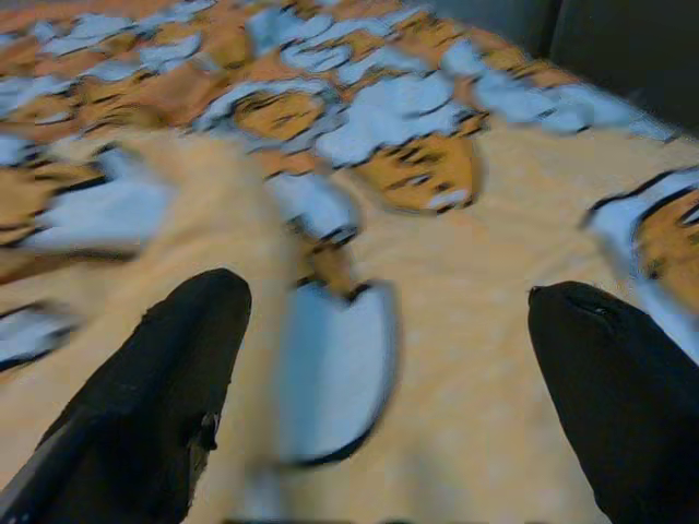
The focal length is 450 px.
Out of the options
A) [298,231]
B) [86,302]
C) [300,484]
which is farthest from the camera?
[298,231]

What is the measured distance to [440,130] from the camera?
45.5cm

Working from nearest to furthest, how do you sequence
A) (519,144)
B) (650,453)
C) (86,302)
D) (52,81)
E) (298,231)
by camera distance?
(650,453)
(86,302)
(298,231)
(519,144)
(52,81)

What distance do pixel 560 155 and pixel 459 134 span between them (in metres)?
0.10

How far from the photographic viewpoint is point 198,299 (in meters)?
0.08

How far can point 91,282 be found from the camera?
0.30 m

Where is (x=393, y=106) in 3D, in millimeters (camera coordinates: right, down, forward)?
(44, -178, 507)

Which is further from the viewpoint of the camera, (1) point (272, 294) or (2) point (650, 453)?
(1) point (272, 294)

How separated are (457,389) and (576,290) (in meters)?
0.18

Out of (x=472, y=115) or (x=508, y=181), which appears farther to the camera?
(x=472, y=115)

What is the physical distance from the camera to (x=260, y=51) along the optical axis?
69.2 centimetres

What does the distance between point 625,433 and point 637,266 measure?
0.896ft

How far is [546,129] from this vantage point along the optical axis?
1.415 feet

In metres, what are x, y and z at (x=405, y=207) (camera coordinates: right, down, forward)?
(0.042, -0.045, 0.371)

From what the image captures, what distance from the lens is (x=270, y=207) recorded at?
29.9 cm

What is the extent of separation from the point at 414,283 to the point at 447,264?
0.097 feet

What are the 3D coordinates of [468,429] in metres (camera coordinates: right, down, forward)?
(0.061, 0.090, 0.241)

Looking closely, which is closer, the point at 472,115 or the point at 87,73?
the point at 472,115

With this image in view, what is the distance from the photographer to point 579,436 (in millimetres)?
82

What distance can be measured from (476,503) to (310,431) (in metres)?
0.09

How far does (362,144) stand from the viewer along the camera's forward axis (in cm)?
45.2

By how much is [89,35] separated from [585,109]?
880mm

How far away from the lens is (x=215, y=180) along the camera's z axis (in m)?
0.30
